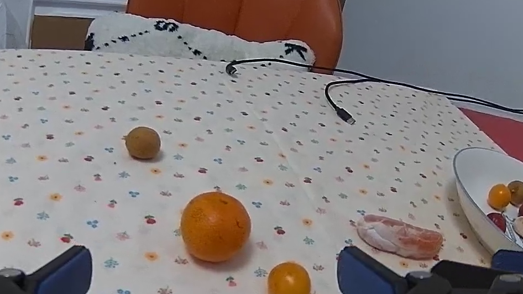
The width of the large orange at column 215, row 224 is 3.9 centimetres.
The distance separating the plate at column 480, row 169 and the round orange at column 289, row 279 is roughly 29.1 centimetres.
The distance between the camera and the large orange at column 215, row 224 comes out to 22.7 centimetres.
